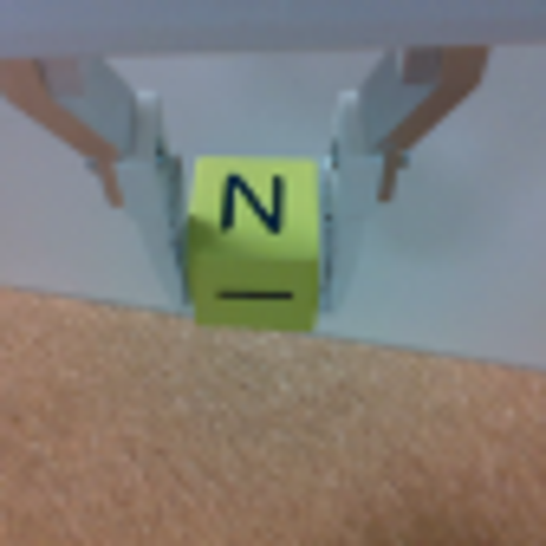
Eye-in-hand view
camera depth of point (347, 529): 322 mm
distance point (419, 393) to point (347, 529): 87 mm
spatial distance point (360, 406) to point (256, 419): 57 mm
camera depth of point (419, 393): 373 mm
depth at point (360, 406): 369 mm
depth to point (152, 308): 412 mm
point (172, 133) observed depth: 337 mm
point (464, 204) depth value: 338 mm
